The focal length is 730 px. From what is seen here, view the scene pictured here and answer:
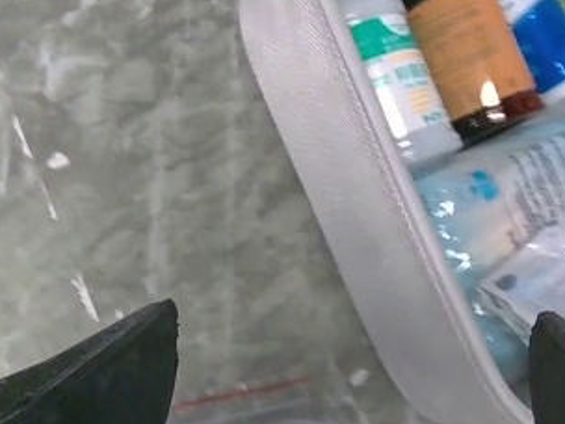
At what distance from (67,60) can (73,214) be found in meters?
0.060

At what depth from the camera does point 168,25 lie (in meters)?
0.304

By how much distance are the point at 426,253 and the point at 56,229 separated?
0.138m

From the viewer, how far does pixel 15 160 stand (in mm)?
279

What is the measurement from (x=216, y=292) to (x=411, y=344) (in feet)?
0.260

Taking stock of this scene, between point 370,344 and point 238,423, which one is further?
point 370,344

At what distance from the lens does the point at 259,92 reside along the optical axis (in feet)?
1.009

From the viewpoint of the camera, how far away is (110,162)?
28.7 centimetres

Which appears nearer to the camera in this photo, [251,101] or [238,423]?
[238,423]

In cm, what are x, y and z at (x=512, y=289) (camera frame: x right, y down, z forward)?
(9.2, 3.1, 28.1)

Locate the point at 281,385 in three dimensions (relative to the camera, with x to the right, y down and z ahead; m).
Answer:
(0.000, 0.068, 0.286)

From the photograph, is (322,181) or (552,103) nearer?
(322,181)

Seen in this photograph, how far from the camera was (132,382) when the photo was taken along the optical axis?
4.92 inches

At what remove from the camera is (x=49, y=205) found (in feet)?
0.915

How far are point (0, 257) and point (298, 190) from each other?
113 millimetres

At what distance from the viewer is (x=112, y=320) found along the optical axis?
0.276 meters

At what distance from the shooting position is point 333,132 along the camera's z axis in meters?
0.251

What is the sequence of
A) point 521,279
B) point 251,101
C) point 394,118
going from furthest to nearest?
1. point 251,101
2. point 521,279
3. point 394,118

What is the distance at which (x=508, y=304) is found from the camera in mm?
281

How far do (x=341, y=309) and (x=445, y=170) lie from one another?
0.235ft

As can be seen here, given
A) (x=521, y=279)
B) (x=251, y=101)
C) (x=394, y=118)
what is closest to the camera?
(x=394, y=118)

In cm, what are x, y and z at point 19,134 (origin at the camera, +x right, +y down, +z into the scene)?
(-9.5, -2.8, 28.1)
